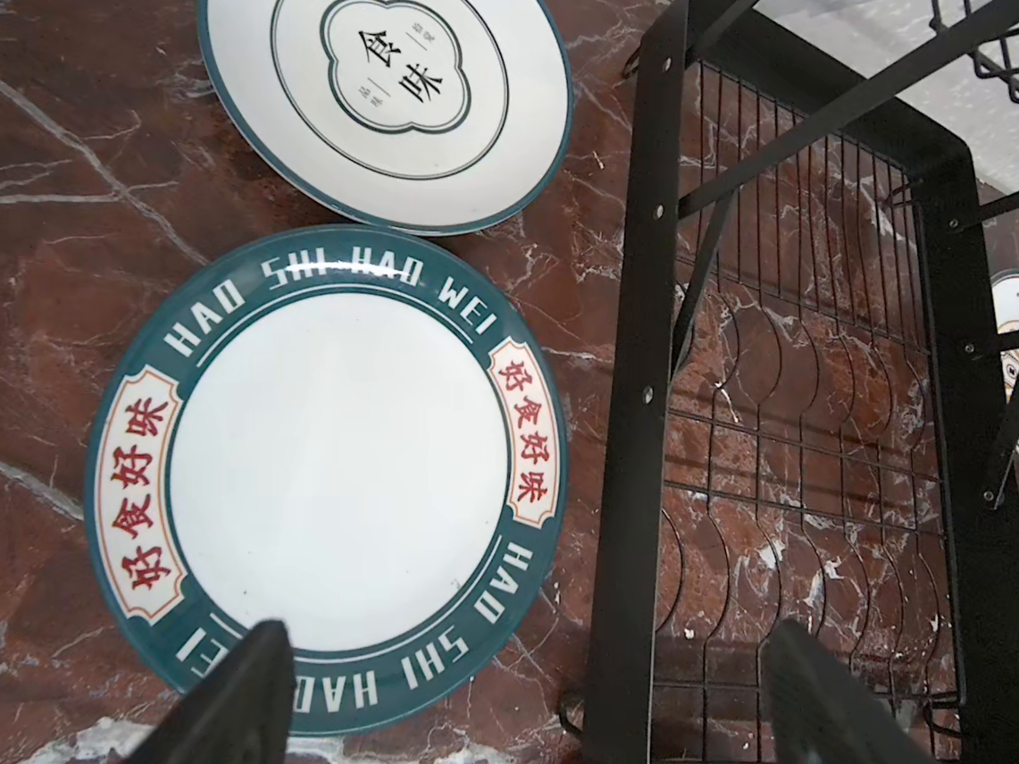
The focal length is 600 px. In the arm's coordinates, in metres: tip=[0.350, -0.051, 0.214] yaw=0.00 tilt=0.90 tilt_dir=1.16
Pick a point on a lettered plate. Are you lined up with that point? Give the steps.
Lettered plate: pixel (334, 450)
Where the gripper would land if it went straight down: (336, 584)
Error right in the image: about -0.006 m
Error up in the image: about 0.053 m
Image right, in the arm's axes = (cos(yaw), sin(yaw)) = (cos(0.00), sin(0.00)) = (1.000, 0.000)
Image up, in the arm's axes = (-sin(yaw), cos(yaw)) = (0.000, 1.000)
Move = error right * image right + error up * image up = -0.006 * (1.000, 0.000) + 0.053 * (0.000, 1.000) = (-0.006, 0.053) m
Target = tip + move = (0.350, -0.051) + (-0.006, 0.053) = (0.344, 0.002) m
Length of the move = sqrt((-0.006)^2 + 0.053^2) = 0.053 m
Lined up (within 0.02 m)? 0.053 >= 0.02, so no
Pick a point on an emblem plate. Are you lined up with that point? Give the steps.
Emblem plate: pixel (398, 60)
Where the gripper would land if it went straight down: (336, 584)
Error right in the image: about 0.008 m
Error up in the image: about 0.256 m
Image right, in the arm's axes = (cos(yaw), sin(yaw)) = (cos(0.00), sin(0.00)) = (1.000, 0.000)
Image up, in the arm's axes = (-sin(yaw), cos(yaw)) = (0.000, 1.000)
Move = error right * image right + error up * image up = 0.008 * (1.000, 0.000) + 0.256 * (0.000, 1.000) = (0.008, 0.256) m
Target = tip + move = (0.350, -0.051) + (0.008, 0.256) = (0.358, 0.205) m
Length of the move = sqrt(0.008^2 + 0.256^2) = 0.256 m
Lined up (within 0.02 m)? 0.256 >= 0.02, so no
